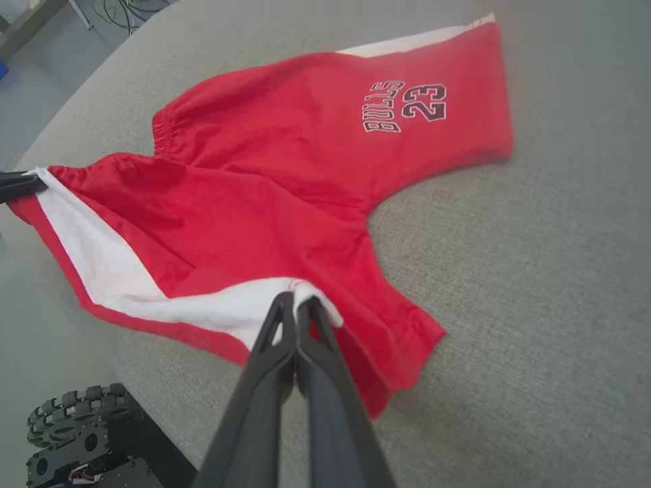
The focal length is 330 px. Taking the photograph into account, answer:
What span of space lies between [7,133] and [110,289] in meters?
1.778

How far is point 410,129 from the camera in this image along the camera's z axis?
0.247m

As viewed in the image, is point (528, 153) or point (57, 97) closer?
point (528, 153)

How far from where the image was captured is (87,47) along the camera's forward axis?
1518mm

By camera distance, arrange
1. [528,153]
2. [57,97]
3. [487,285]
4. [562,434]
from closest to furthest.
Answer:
1. [562,434]
2. [487,285]
3. [528,153]
4. [57,97]

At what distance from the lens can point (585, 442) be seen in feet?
0.495

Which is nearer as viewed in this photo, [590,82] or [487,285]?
[487,285]

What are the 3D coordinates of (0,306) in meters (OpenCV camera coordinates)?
(-0.960, 0.181, 0.866)

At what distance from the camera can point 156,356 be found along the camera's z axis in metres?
0.237

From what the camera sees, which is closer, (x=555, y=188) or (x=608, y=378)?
(x=608, y=378)

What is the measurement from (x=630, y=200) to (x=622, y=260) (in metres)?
0.038

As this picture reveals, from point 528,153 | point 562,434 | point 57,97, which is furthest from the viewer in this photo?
point 57,97

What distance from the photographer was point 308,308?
9.2 cm

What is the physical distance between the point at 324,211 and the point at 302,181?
0.029m

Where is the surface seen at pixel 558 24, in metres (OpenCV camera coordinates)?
(0.182, -0.171, 0.285)

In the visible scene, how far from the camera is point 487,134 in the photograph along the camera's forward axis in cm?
22.8

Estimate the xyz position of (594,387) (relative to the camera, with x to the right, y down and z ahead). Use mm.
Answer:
(125, 67, 159)

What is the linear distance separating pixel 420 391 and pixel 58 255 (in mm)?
235

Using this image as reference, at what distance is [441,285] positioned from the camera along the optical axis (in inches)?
7.74

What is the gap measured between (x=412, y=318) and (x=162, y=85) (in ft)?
1.328

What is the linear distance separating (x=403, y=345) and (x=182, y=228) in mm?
176

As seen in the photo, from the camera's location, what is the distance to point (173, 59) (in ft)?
1.418

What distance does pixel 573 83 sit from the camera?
0.804ft
